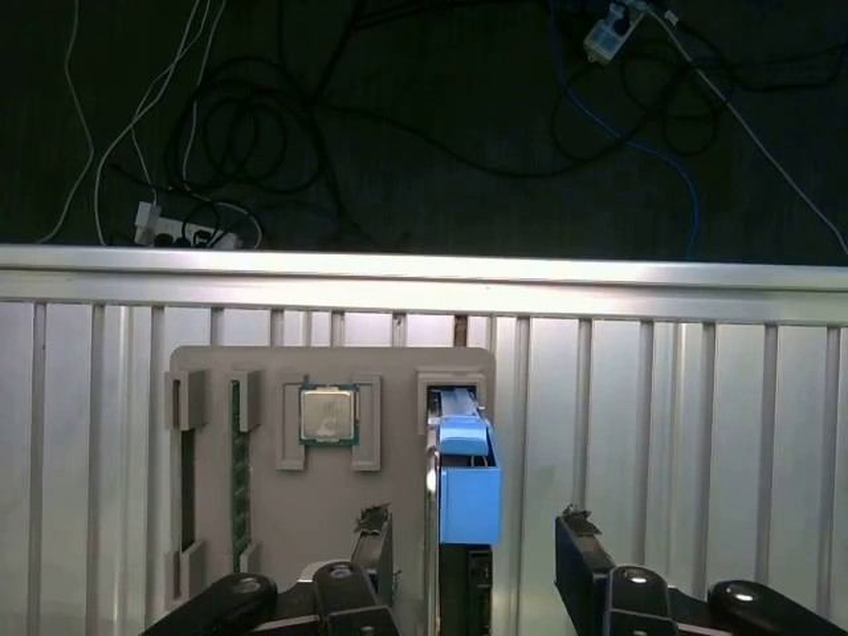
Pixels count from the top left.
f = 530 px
Q1. How broad is the square chip in centimeters?
A1. 3.3 centimetres

Q2. What's the z-distance of the square chip from the camera in centimeters?
A2. 31.8 centimetres

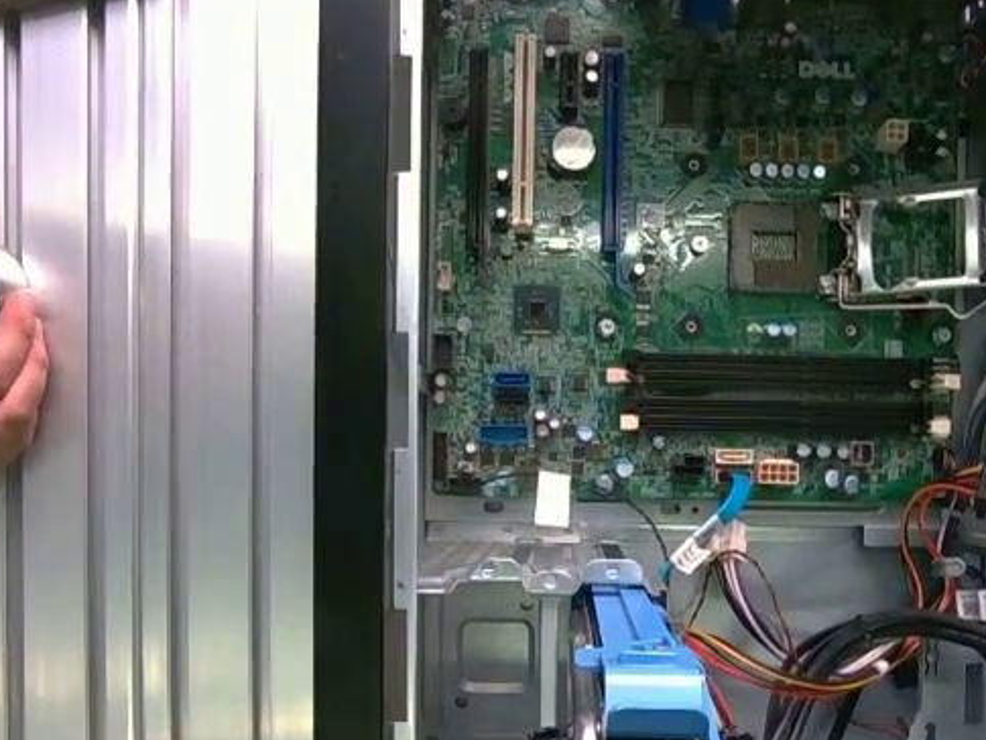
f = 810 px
Q3. What's the z-distance of the square chip at (775, 236) from the camera in centimeters?
A3. 38.0 centimetres

